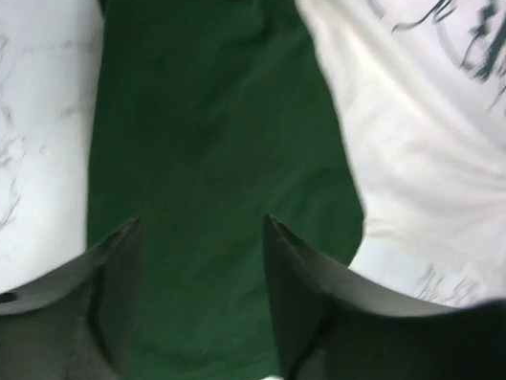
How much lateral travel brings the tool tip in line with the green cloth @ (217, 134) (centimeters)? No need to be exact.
right by 1 cm
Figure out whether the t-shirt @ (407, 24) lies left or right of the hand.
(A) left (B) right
B
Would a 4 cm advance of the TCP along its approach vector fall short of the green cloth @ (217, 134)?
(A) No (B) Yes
B
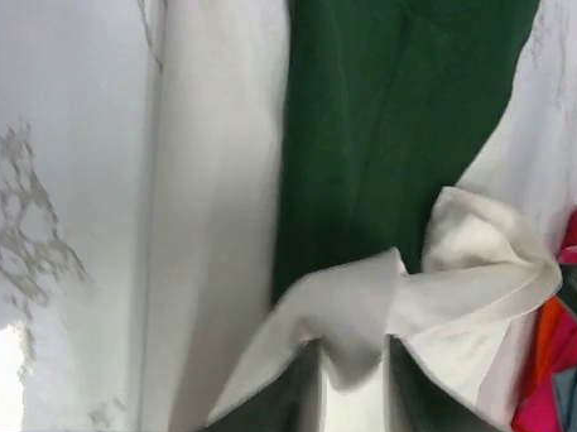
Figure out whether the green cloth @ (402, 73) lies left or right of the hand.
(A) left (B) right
B
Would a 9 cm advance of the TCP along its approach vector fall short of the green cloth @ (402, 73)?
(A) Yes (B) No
A
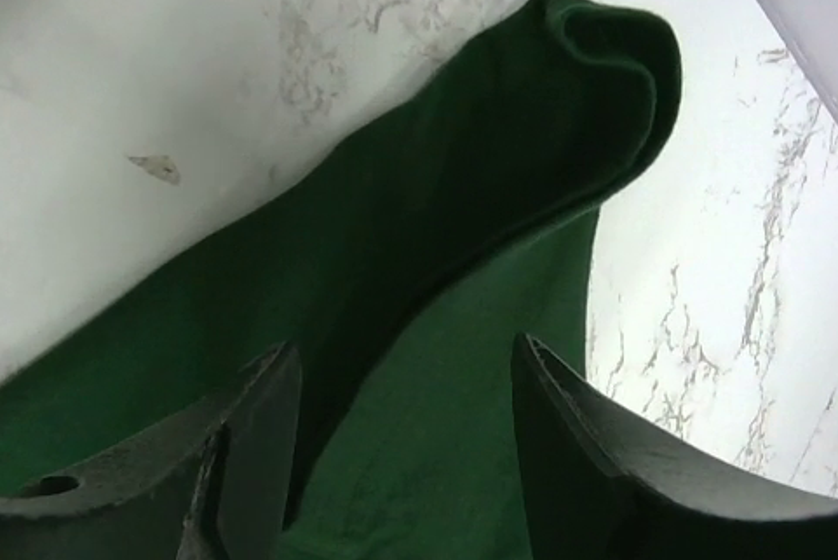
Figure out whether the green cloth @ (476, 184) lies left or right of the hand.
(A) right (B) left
A
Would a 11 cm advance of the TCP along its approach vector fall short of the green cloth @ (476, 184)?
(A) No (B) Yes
A
